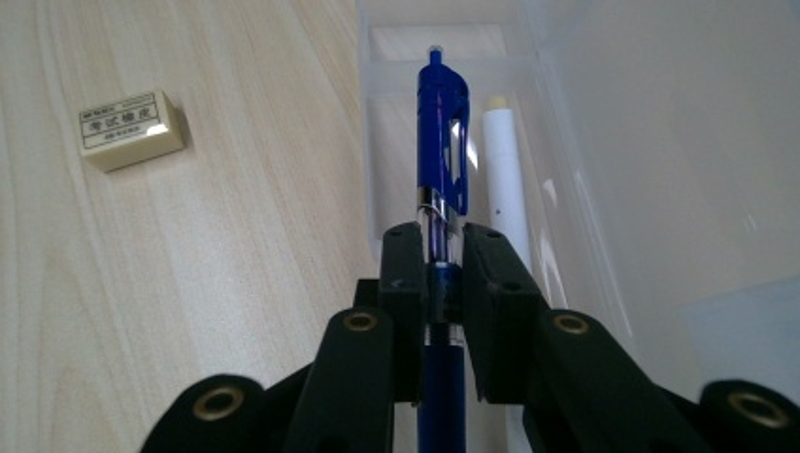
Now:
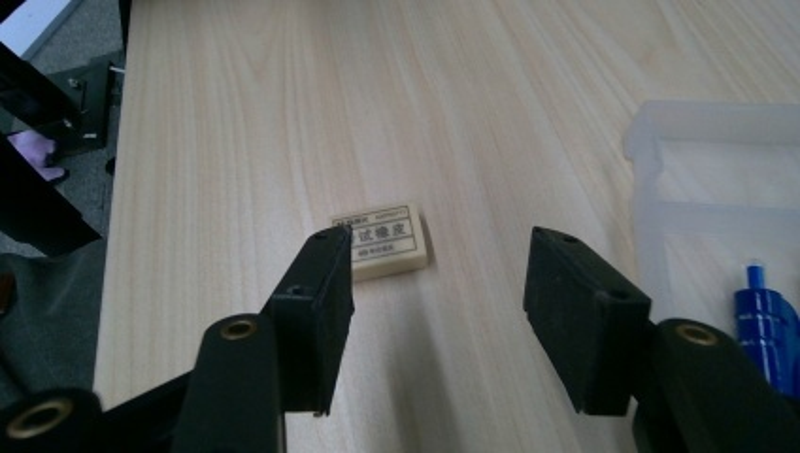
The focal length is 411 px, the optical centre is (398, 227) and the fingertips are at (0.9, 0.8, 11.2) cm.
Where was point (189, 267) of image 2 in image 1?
out of view
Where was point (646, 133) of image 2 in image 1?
[367, 17]
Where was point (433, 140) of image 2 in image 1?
[191, 44]
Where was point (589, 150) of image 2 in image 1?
[331, 39]
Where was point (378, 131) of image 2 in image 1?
[138, 40]
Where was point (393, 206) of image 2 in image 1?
[139, 95]
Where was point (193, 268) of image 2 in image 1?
out of view
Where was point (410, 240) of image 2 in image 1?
[155, 121]
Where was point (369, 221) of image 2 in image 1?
[116, 109]
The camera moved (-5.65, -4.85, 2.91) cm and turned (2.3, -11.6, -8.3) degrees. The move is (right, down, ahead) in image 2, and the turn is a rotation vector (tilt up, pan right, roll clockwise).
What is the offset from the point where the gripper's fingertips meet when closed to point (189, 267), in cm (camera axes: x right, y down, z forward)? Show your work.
Match in image 1: out of view, so can't triangulate
Depth: about 15.7 cm
Right of the camera = (x - centre x) * depth / focal length = (189 - 398) * 15.7 / 411 = -8.0 cm
Down from the camera = (y - centre y) * depth / focal length = (267 - 227) * 15.7 / 411 = 1.5 cm
From the fingertips = (right, down, depth) - fingertips = (-8.0, 1.5, 15.7) - (0.9, 0.8, 11.2) = (-8.9, 0.7, 4.5) cm
Between the fingers? no
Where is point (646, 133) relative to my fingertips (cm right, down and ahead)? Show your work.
Match in image 1: (367, 17)
Lens distortion: small
With the camera's turn undone = (367, 17) rotated by (-2.3, 11.6, 8.3) degrees = (479, 39)
Shift in x = 479 - 646 = -167 px
Pixels from centre = 479 - 398 = 81 px
Depth = (focal length * move right - pixels from centre * move ahead) / shift = (411 * (-5.65) - 81 * 2.91) / (-167) = (-2322.15 - 235.71) / (-167) = -2557.86 / (-167) = 15.3 cm
Right of the camera = (x - centre x) * depth / focal length = (646 - 398) * 15.3 / 411 = 9.2 cm
Down from the camera = (y - centre y) * depth / focal length = (133 - 227) * 15.3 / 411 = -3.5 cm
From the fingertips = (right, down, depth) - fingertips = (9.2, -3.5, 15.3) - (0.9, 0.8, 11.2) = (8.3, -4.3, 4.1) cm
Between the fingers? no
